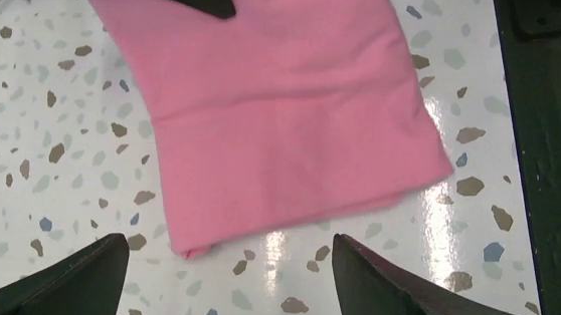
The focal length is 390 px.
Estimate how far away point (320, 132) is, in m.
0.309
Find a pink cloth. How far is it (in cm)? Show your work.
Pixel: (291, 119)
Edge pixels: (151, 117), (403, 35)
Size in pixels = √((403 − 151)² + (117 − 35)²) = 265 px
Actual size ≈ 21.2 cm
Distance from the camera = focal length × actual size / size in pixels = 390 × 21.2 / 265 = 31.2 cm
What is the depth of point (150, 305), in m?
0.329
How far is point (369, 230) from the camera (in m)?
0.301
